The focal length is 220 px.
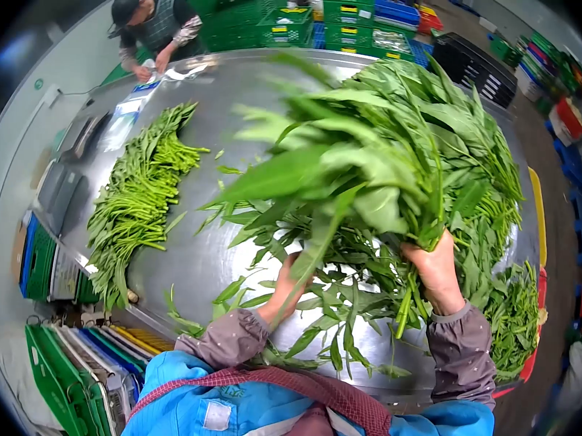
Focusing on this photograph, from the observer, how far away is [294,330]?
0.454m

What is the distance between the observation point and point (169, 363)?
0.680 ft

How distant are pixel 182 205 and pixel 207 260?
192 millimetres

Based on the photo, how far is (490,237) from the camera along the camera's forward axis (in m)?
0.344

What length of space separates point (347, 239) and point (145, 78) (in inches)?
48.52

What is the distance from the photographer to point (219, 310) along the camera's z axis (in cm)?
48.3

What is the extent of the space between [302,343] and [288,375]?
0.180 meters

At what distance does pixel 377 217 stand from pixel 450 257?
0.162 metres

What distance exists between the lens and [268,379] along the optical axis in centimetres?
24.2

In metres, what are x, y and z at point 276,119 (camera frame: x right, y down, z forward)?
(-0.017, -0.110, 0.232)

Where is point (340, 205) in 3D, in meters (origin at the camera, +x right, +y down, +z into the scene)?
(0.036, -0.009, 0.160)

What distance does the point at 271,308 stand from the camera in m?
0.353

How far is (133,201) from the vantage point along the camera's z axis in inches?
20.13

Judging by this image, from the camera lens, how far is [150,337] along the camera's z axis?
1.046m

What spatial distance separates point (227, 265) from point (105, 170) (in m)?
0.790

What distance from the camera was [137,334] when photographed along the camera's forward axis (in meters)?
1.000

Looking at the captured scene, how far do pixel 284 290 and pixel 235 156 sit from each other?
16.92 inches

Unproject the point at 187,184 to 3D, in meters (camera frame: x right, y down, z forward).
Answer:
(-0.310, -0.101, 0.616)
